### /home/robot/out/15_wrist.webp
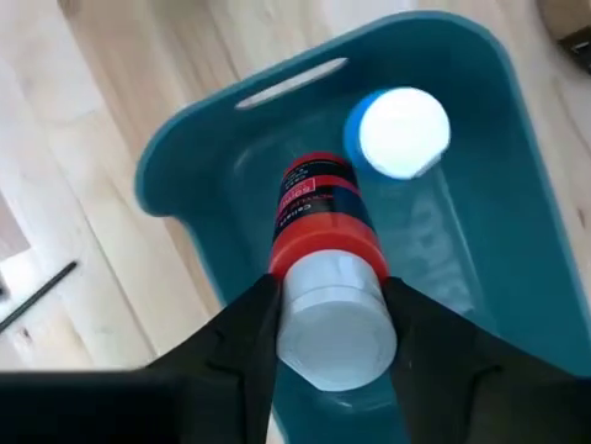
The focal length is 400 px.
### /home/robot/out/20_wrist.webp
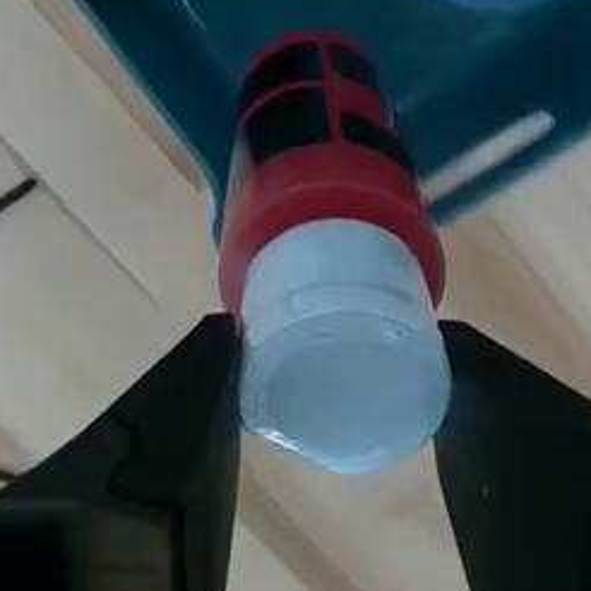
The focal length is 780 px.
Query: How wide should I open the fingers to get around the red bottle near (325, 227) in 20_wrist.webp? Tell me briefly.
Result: The width of the red bottle near (325, 227) in 20_wrist.webp is 32 mm.
